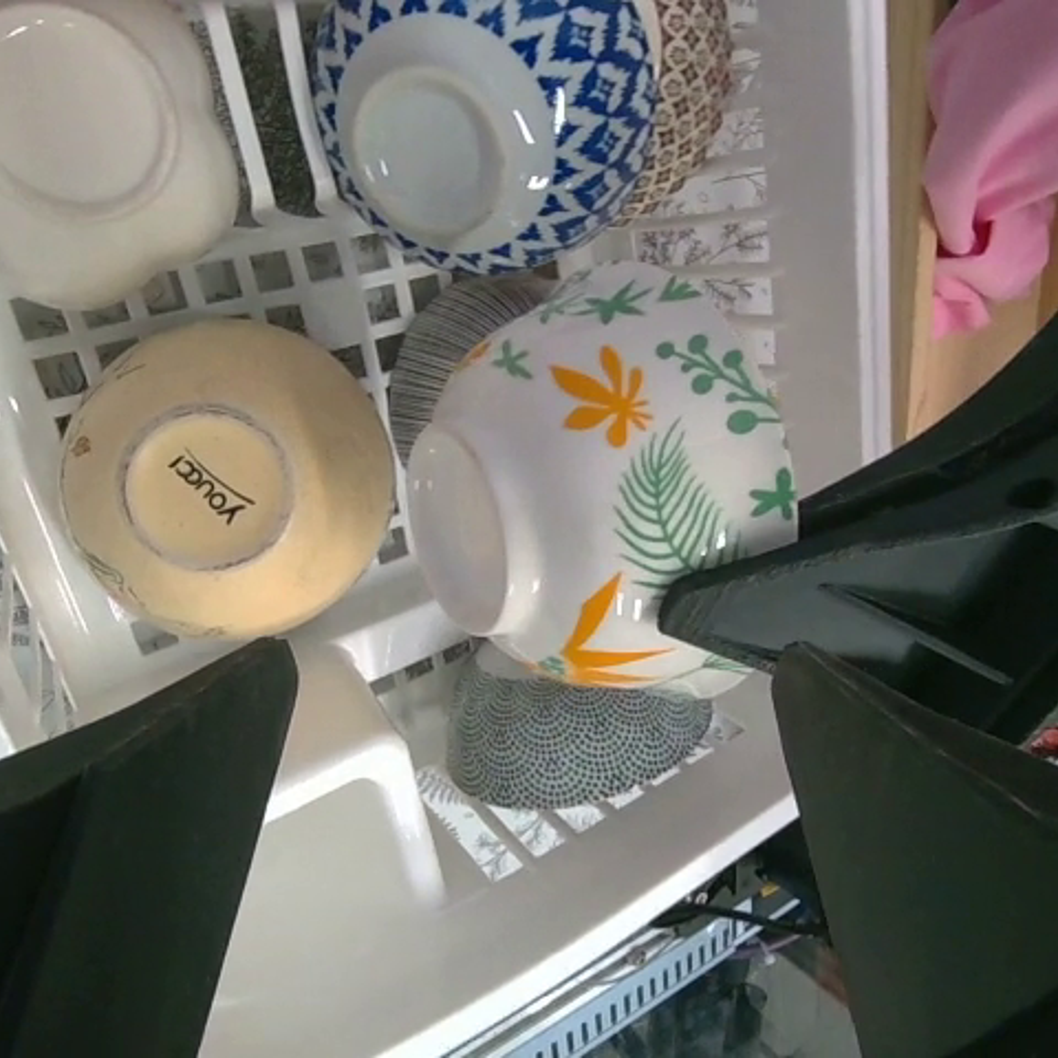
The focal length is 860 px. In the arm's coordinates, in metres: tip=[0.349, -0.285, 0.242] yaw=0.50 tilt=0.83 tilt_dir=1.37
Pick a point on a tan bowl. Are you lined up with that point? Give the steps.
Tan bowl: at (225, 463)
Spot straight below the gripper: (278, 504)
Gap right in the picture ≈ -0.013 m
Gap up in the picture ≈ 0.013 m
Picture right, in the arm's axes = (cos(yaw), sin(yaw)) = (cos(0.50), sin(0.50)) = (0.878, 0.479)
Picture up, in the arm's axes = (-sin(yaw), cos(yaw)) = (-0.479, 0.878)
Move = gap right * picture right + gap up * picture up = -0.013 * (0.878, 0.479) + 0.013 * (-0.479, 0.878) = (-0.018, 0.005) m
Goal = tip + move = (0.349, -0.285) + (-0.018, 0.005) = (0.331, -0.280) m
Distance to move = sqrt((-0.018)^2 + 0.005^2) = 0.019 m
Lined up (within 0.02 m)? 0.019 < 0.02, so yes
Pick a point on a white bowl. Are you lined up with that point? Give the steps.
White bowl: at (598, 461)
Spot straight below the gripper: (278, 504)
Gap right in the picture ≈ 0.038 m
Gap up in the picture ≈ 0.025 m
Picture right, in the arm's axes = (cos(yaw), sin(yaw)) = (cos(0.50), sin(0.50)) = (0.878, 0.479)
Picture up, in the arm's axes = (-sin(yaw), cos(yaw)) = (-0.479, 0.878)
Move = gap right * picture right + gap up * picture up = 0.038 * (0.878, 0.479) + 0.025 * (-0.479, 0.878) = (0.021, 0.040) m
Goal = tip + move = (0.349, -0.285) + (0.021, 0.040) = (0.370, -0.245) m
Distance to move = sqrt(0.021^2 + 0.040^2) = 0.045 m
Lined up (within 0.02 m)? 0.045 >= 0.02, so no
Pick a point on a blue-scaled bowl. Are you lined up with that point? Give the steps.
Blue-scaled bowl: at (486, 126)
Spot straight below the gripper: (278, 504)
Gap right in the picture ≈ 0.062 m
Gap up in the picture ≈ 0.106 m
Picture right, in the arm's axes = (cos(yaw), sin(yaw)) = (cos(0.50), sin(0.50)) = (0.878, 0.479)
Picture up, in the arm's axes = (-sin(yaw), cos(yaw)) = (-0.479, 0.878)
Move = gap right * picture right + gap up * picture up = 0.062 * (0.878, 0.479) + 0.106 * (-0.479, 0.878) = (0.004, 0.123) m
Goal = tip + move = (0.349, -0.285) + (0.004, 0.123) = (0.353, -0.162) m
Distance to move = sqrt(0.004^2 + 0.123^2) = 0.123 m
Lined up (within 0.02 m)? 0.123 >= 0.02, so no
